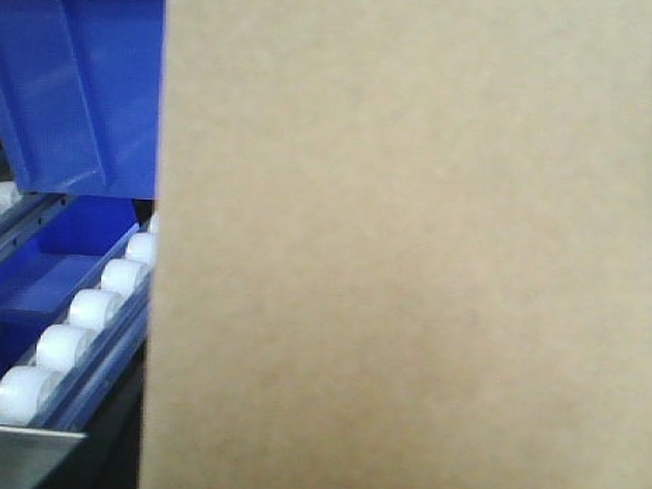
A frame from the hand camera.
Operator: Where in the image do you see any blue bins, and how far from the camera (in centimeters)? If it isn't there, say "N/A".
Robot: (65, 72), 50.3 cm
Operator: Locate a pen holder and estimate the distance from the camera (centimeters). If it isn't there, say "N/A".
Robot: N/A
Operator: Point to the plain tan box, then give the depth in centimeters. If it isn't there, say "N/A".
Robot: (408, 242), 7.4 cm
